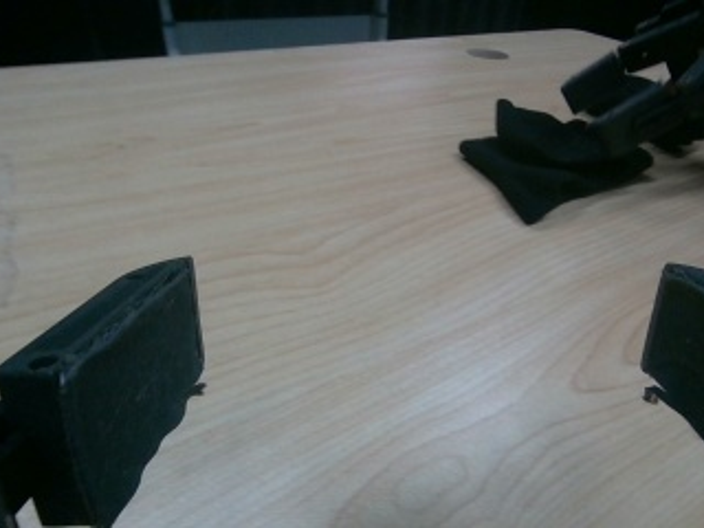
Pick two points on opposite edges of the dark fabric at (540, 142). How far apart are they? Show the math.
True size ≈ 8.5 cm
Edges: (499, 101), (591, 192)
Size in the image = √((591 − 499)² + (192 − 101)²) = 129 px
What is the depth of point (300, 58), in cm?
50.0
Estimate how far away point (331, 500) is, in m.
0.132
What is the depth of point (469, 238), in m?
0.243
